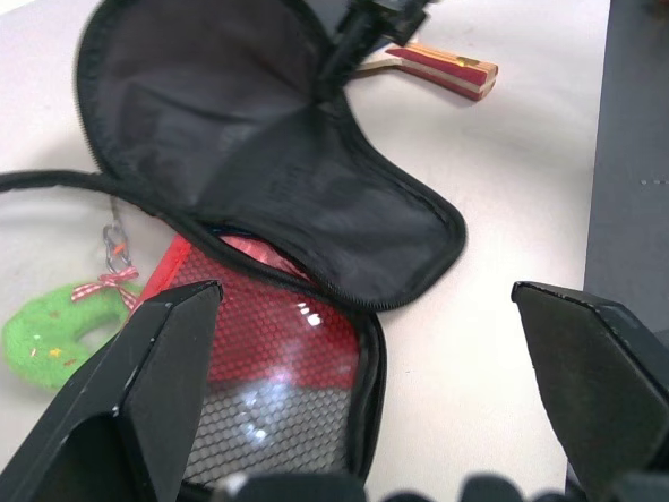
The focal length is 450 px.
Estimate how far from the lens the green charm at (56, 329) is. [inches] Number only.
8.6

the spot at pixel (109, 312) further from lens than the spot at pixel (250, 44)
No.

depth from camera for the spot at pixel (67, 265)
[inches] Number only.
9.9

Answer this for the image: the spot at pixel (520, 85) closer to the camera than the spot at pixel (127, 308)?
No.

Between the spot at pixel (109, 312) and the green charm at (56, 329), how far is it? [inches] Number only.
1.0

